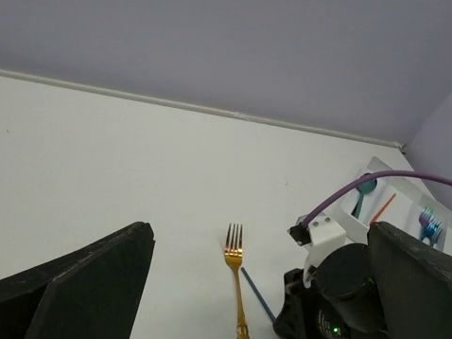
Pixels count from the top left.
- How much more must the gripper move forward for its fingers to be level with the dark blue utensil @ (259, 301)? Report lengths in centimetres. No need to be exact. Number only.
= 12
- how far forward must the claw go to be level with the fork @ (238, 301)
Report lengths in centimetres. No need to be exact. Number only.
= 11
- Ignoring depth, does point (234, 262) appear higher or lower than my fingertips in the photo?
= lower
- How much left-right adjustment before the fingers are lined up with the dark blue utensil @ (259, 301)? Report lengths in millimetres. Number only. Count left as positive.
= 14
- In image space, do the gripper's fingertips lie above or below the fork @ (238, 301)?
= above
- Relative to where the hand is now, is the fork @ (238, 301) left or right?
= left
